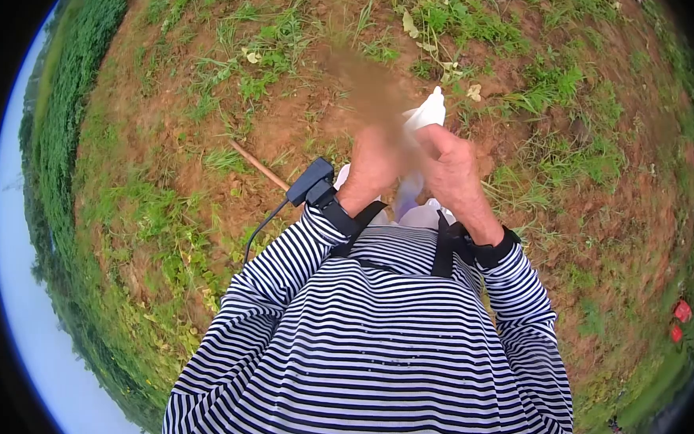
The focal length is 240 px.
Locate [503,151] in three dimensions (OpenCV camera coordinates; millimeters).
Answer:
(757, -317, 979)

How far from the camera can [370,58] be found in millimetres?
913

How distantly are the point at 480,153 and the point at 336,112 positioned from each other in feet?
2.354

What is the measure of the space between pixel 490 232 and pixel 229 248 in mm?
1532

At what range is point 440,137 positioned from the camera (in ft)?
0.798

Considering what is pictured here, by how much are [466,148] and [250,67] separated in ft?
4.028

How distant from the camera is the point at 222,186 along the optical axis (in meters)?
1.308

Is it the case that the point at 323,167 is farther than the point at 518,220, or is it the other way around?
the point at 518,220

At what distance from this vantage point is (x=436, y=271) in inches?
12.23

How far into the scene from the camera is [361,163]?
294 millimetres

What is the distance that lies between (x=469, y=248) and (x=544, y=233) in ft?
3.457

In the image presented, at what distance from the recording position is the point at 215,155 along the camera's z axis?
1.244 meters

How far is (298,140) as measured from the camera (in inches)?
46.39

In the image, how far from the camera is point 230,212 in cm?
135.5

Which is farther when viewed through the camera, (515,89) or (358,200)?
(515,89)

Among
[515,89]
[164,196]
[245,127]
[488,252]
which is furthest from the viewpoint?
[164,196]

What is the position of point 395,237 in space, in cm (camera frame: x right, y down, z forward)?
(7.6, 3.2, 37.6)

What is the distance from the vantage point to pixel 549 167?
823mm

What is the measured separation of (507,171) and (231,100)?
1423 mm

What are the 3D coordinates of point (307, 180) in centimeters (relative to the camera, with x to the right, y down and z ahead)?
(-5.0, -4.5, 30.2)

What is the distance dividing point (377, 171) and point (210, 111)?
131.3 centimetres

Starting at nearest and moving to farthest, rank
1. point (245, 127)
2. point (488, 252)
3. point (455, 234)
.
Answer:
point (488, 252) → point (455, 234) → point (245, 127)

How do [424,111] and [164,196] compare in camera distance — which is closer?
[424,111]
